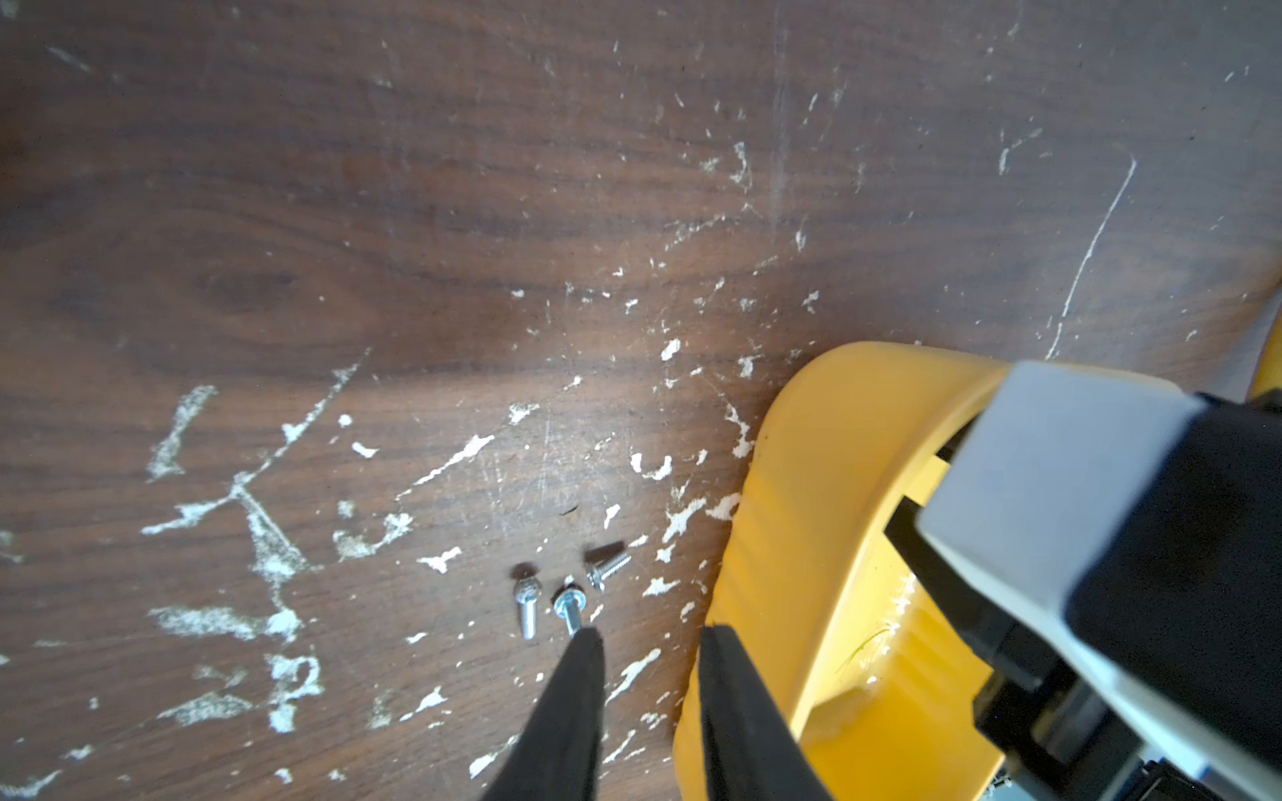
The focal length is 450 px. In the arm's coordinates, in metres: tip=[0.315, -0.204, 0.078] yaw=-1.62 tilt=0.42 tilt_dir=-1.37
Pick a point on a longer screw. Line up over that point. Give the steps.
Longer screw: pixel (571, 599)
Spot straight below the gripper: (568, 487)
Gap right in the image ~ -0.002 m
Gap up in the image ~ -0.043 m
Image right, in the arm's axes = (cos(yaw), sin(yaw)) = (cos(-1.62), sin(-1.62)) = (-0.049, -0.999)
Image up, in the arm's axes = (-sin(yaw), cos(yaw)) = (0.999, -0.049)
Move = gap right * image right + gap up * image up = -0.002 * (-0.049, -0.999) + (-0.043) * (0.999, -0.049) = (-0.043, 0.004) m
New position = tip + move = (0.315, -0.204) + (-0.043, 0.004) = (0.272, -0.200) m
Length of the move = sqrt((-0.043)**2 + 0.004**2) = 0.043 m
Lined up to begin with (within 0.02 m)? 0.043 >= 0.02, so no
